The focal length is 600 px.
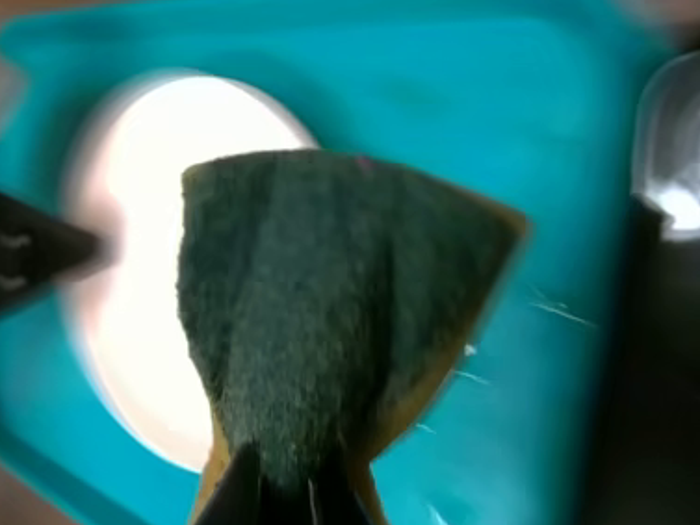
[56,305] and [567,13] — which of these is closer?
[567,13]

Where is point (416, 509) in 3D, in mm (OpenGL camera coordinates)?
(26, -99, -246)

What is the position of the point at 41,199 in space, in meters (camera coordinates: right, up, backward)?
(-0.194, 0.040, -0.359)

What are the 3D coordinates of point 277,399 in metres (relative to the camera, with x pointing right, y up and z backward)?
(-0.011, -0.020, -0.086)

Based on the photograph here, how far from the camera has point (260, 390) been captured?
87 mm

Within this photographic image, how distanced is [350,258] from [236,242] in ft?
0.062

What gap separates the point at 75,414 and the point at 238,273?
0.323 meters

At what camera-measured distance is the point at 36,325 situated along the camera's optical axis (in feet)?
1.231

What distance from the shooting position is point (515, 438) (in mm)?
223

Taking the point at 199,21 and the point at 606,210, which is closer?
the point at 606,210

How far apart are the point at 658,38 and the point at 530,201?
0.061m

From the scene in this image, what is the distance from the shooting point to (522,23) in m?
0.210

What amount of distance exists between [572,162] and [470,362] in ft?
0.259

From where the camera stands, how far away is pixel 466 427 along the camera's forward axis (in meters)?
0.232

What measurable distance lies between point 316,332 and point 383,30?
17.9cm

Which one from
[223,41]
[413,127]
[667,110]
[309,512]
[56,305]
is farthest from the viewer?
[56,305]

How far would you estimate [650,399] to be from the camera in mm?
200

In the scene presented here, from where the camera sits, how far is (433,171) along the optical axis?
0.230 meters

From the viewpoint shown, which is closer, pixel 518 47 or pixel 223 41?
pixel 518 47

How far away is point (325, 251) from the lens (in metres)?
0.094

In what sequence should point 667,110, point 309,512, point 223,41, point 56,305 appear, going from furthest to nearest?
point 56,305, point 223,41, point 667,110, point 309,512

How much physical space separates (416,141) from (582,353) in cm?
9.5

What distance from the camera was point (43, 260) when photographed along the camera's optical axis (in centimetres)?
30.4
